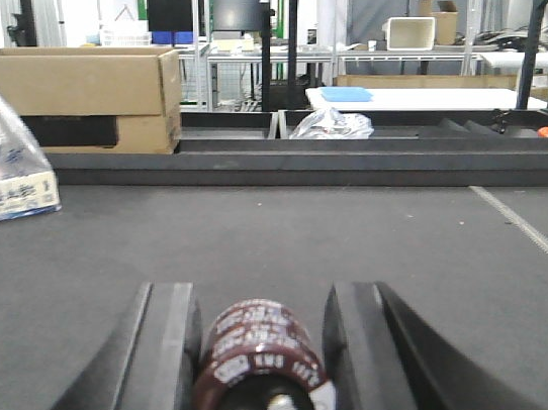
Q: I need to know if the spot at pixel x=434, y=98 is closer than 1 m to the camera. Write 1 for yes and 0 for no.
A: 0
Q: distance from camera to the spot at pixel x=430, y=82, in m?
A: Roughly 3.169 m
